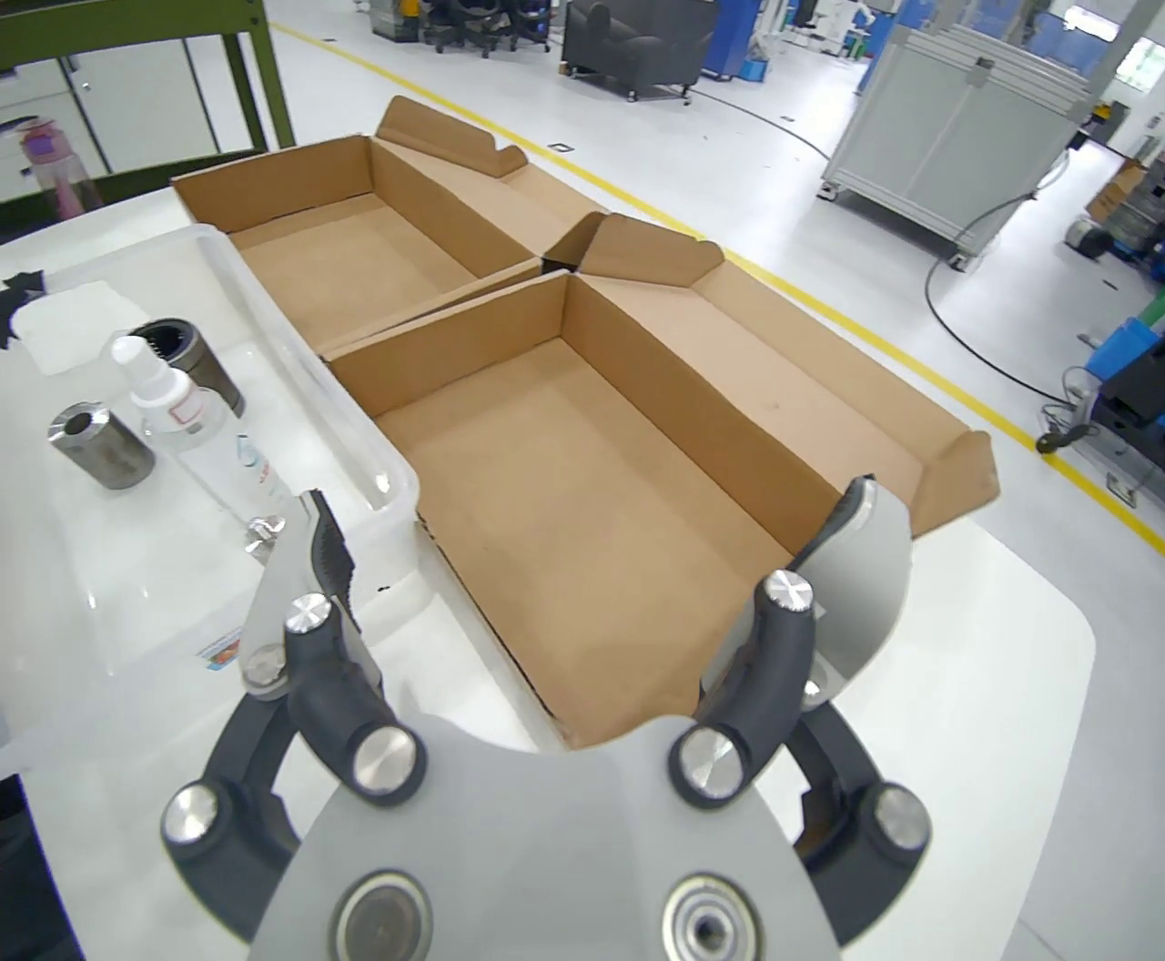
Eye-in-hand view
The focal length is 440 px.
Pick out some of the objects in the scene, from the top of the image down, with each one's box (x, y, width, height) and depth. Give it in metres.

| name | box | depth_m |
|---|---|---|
| black armchair | [562, 0, 157, 102] | 2.802 |
| open cardboard box | [174, 97, 431, 257] | 0.477 |
| open cardboard box | [331, 216, 667, 529] | 0.350 |
| metal cylinder | [130, 319, 115, 98] | 0.293 |
| metal cylinder | [47, 402, 109, 88] | 0.255 |

